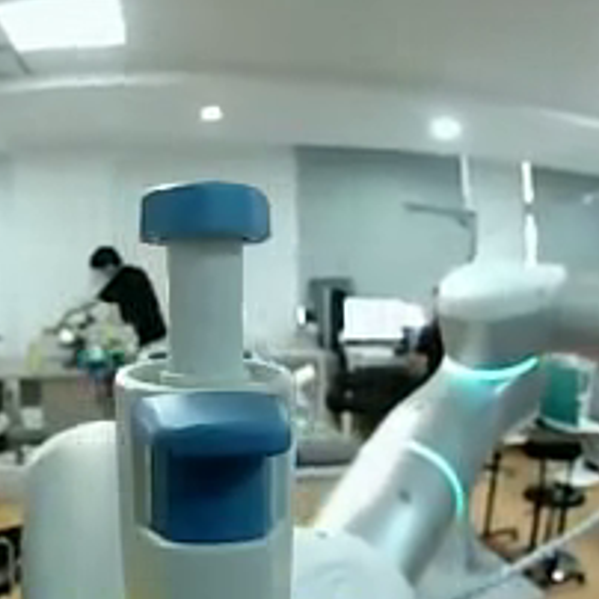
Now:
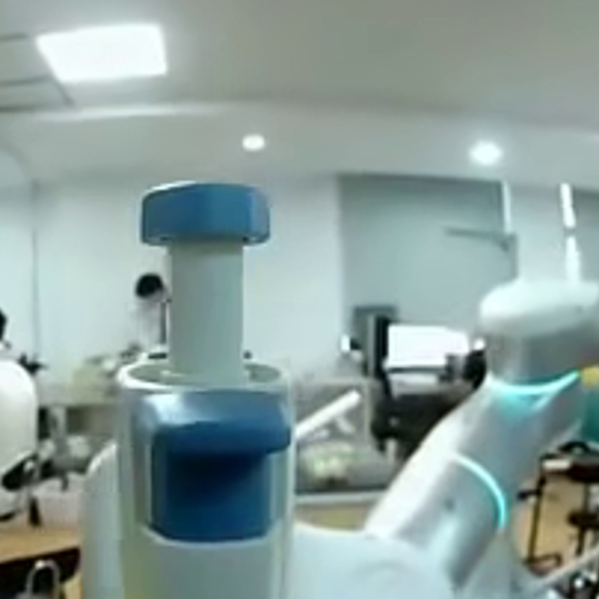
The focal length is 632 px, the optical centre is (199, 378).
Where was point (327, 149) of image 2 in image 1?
[285, 121]
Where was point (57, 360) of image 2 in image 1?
[12, 332]
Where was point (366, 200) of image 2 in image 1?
[323, 172]
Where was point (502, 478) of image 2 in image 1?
[460, 467]
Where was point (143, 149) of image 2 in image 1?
[100, 120]
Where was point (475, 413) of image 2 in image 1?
[434, 398]
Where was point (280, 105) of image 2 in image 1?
[239, 77]
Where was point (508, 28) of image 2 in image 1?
[473, 5]
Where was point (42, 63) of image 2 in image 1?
[0, 32]
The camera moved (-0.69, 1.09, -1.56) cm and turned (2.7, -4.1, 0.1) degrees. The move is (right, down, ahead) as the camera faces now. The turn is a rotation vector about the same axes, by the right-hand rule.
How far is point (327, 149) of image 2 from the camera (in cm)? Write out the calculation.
Same point in image 1: (285, 121)
Lens distortion: too large to triangulate
Depth ≈ 454.4 cm
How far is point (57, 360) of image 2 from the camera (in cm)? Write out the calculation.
Same point in image 1: (12, 332)
Lens distortion: too large to triangulate
Depth ≈ 529.4 cm
